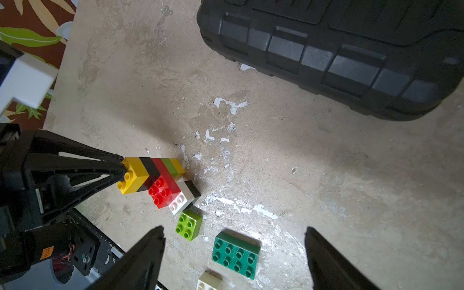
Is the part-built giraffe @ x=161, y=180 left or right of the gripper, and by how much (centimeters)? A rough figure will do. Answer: Something like 10 centimeters left.
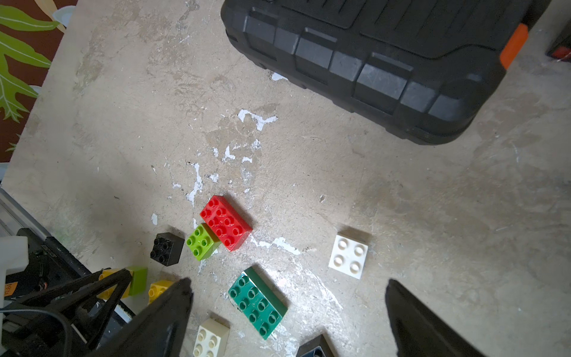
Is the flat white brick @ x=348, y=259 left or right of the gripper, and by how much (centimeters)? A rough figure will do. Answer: Something like 6 centimeters right.
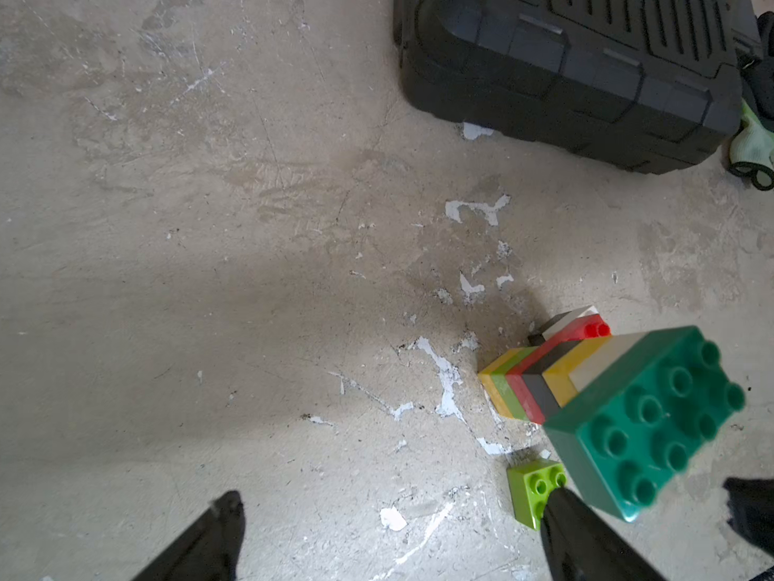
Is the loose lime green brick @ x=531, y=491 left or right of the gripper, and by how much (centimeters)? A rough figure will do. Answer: Something like 8 centimeters right.
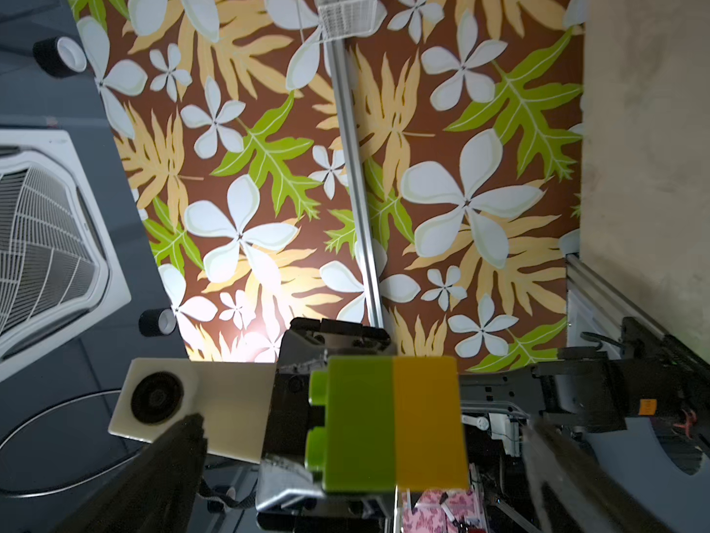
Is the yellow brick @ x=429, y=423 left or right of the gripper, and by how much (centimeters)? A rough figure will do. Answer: Something like 2 centimeters right.
